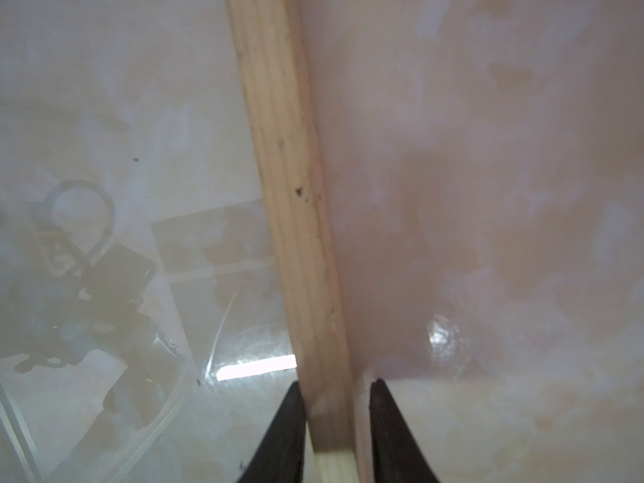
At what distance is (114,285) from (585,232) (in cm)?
16.5

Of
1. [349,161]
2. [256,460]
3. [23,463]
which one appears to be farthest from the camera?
[23,463]

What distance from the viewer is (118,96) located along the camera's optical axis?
9.2cm

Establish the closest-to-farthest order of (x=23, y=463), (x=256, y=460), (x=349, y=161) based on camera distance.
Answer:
(x=256, y=460)
(x=349, y=161)
(x=23, y=463)

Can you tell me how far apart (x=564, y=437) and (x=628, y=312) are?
0.05 meters

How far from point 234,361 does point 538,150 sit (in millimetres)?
124

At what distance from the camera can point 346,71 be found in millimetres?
80

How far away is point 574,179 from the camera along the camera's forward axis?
78 mm

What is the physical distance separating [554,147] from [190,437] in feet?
0.55

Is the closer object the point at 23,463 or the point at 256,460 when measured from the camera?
the point at 256,460

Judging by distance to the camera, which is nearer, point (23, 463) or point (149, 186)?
point (149, 186)

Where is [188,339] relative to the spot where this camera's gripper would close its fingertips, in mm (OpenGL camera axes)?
(-55, 15, -14)

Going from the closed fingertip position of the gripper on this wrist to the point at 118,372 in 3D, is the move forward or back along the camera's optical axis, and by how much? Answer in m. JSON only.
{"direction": "forward", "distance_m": 0.022}

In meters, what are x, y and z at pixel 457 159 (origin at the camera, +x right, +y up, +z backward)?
(0.042, 0.024, -0.081)

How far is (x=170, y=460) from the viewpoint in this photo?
0.12m

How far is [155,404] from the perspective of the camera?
0.12 metres

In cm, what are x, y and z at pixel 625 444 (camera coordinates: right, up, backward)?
(11.3, -7.0, -9.4)

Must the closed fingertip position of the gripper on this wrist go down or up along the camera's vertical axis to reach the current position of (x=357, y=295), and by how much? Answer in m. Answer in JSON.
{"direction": "up", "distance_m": 0.033}

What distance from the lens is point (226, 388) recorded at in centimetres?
11.1

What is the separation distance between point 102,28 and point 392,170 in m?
0.10

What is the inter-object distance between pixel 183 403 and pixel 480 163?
0.14 metres

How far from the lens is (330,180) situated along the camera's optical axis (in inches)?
3.45

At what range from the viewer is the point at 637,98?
0.07 m

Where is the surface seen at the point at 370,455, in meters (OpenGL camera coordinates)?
(0.019, -0.076, -0.102)

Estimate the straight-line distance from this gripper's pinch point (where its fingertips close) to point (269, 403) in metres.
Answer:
0.03

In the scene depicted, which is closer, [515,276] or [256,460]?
[256,460]

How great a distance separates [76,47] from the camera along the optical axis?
0.09 meters
